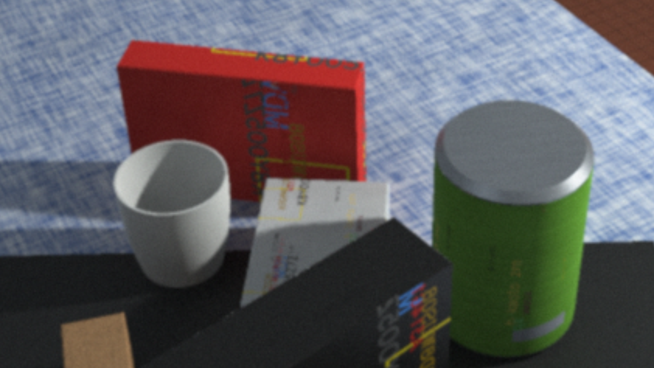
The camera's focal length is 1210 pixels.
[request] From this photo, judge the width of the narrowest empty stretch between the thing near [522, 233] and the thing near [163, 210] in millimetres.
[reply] 108 millimetres
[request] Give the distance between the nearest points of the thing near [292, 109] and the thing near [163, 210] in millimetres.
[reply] 22 millimetres
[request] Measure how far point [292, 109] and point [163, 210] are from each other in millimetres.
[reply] 92 millimetres
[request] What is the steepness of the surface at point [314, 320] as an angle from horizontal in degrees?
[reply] 0°
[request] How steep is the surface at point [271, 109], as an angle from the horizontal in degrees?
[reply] 90°
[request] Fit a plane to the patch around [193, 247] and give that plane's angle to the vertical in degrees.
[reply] 6°
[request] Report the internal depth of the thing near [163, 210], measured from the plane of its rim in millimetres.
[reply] 54 millimetres
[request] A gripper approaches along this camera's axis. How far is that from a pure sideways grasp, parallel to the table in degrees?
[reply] 42°
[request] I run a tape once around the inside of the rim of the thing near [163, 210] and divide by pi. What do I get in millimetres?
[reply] 55 millimetres
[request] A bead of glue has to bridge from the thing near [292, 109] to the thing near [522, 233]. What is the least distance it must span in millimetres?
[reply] 67 millimetres
